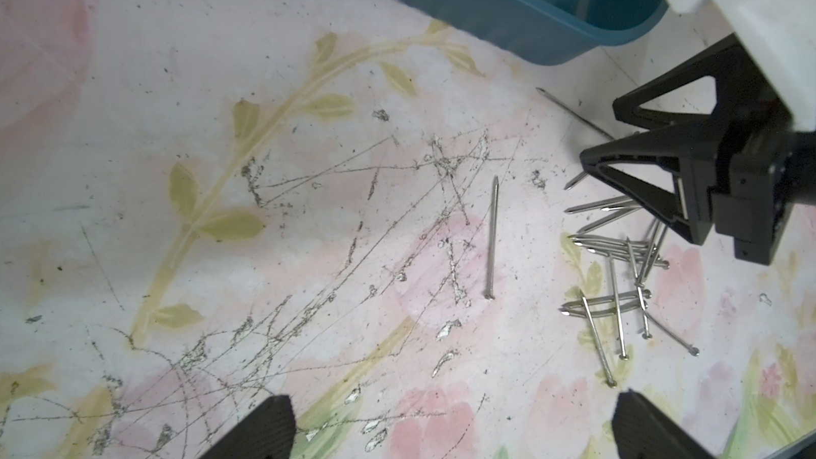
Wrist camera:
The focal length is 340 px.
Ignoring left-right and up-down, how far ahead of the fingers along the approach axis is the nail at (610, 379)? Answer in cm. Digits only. 11.3
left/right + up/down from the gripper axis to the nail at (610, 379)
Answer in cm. 11.6 right, 12.4 down
